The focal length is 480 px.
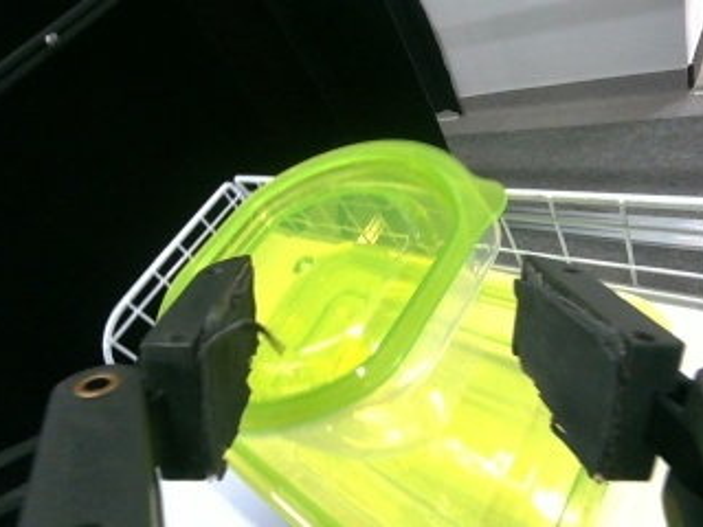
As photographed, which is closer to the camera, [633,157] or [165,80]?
[165,80]

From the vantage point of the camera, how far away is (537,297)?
0.315ft

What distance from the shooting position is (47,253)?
1.01m

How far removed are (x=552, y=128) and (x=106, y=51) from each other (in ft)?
4.45

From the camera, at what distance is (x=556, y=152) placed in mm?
1547

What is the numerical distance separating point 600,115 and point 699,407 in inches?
68.75

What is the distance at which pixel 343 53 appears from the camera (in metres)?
1.24

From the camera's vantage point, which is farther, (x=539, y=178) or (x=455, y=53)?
(x=455, y=53)

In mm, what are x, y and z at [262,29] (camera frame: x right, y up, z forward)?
(-220, 579, 1174)

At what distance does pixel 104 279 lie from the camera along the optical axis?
1.10 metres

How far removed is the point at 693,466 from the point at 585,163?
5.184ft

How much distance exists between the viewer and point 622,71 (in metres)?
1.52

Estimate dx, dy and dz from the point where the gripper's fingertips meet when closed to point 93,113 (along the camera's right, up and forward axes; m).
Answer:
(-0.564, 0.331, 0.904)

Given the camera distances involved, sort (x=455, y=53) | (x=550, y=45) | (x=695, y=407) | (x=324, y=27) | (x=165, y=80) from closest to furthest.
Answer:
(x=695, y=407) → (x=165, y=80) → (x=324, y=27) → (x=550, y=45) → (x=455, y=53)

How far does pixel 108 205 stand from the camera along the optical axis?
42.42 inches

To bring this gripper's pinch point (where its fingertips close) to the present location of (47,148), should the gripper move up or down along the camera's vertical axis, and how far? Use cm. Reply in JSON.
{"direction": "up", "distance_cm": 24.4}

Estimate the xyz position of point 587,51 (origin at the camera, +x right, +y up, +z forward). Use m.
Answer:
(0.757, 0.681, 1.530)

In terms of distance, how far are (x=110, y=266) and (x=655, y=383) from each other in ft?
3.93

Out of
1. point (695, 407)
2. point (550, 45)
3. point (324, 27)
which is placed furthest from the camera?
point (550, 45)

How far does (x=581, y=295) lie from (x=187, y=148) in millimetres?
1223

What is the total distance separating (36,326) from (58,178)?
1.054ft

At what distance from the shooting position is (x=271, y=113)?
4.373 ft

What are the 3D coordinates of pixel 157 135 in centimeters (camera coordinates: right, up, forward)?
(-46.1, 30.5, 112.4)

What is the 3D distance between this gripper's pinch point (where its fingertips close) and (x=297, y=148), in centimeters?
134.2

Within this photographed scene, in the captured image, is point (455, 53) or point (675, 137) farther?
point (455, 53)

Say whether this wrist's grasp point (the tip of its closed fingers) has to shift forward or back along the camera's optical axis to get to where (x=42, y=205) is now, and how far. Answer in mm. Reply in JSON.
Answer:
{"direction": "forward", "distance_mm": 872}

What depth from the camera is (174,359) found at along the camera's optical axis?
2.86 inches
